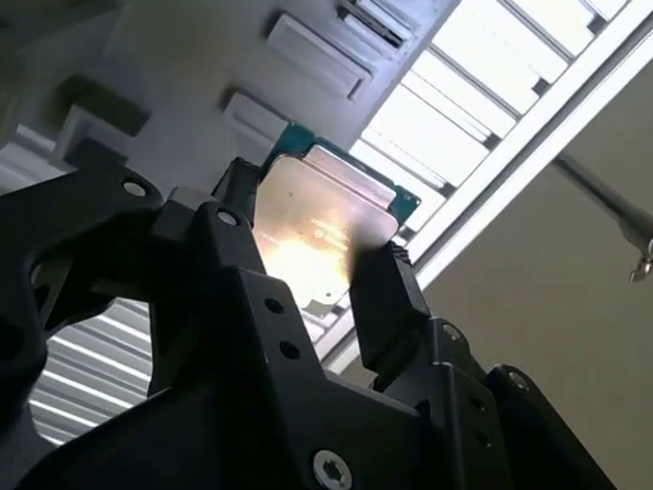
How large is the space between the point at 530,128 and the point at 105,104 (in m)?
0.247

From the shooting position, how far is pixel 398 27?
0.247 metres

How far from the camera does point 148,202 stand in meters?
0.104

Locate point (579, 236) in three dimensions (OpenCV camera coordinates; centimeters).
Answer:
(65.3, -2.3, 133.6)

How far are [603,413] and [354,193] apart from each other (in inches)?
76.09

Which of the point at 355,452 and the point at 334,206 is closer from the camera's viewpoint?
the point at 355,452

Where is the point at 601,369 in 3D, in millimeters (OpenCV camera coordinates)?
(853, 386, 1609)

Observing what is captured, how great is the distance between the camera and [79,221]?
87 mm

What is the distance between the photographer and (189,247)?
9.9cm

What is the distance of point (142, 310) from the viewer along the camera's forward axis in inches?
14.47

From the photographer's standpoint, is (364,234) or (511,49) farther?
(511,49)

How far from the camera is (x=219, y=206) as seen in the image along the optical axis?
0.109m

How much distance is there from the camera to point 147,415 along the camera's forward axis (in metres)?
0.067

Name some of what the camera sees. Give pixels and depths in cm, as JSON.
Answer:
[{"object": "cpu", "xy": [323, 220], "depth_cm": 13.9}]

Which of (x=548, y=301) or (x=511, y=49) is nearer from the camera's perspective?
(x=511, y=49)

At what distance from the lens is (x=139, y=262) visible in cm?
10.1

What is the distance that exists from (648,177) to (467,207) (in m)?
1.169

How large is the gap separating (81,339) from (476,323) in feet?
4.190
